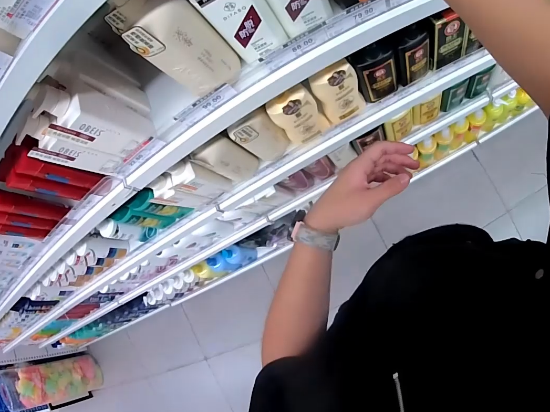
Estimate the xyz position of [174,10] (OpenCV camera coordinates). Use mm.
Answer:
(-124, -224, 313)

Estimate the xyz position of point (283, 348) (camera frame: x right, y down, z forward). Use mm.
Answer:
(7, 199, 421)

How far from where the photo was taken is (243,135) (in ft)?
2.047

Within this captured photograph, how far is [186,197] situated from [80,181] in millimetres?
285

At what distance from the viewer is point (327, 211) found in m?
0.404

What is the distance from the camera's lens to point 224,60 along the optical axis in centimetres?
41.8

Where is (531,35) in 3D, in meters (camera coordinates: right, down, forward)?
(0.201, -0.137, 0.169)

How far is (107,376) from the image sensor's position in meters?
1.812

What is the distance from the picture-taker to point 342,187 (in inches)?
15.63

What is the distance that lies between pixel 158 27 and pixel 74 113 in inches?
6.36

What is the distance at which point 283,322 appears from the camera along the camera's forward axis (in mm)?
425

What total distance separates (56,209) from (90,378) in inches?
75.41

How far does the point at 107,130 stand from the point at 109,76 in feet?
0.450

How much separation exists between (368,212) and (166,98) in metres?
0.398

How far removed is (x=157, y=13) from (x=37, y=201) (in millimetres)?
413

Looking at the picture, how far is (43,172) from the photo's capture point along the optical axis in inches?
16.28

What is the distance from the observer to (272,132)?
2.236ft

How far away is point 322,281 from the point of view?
433 mm
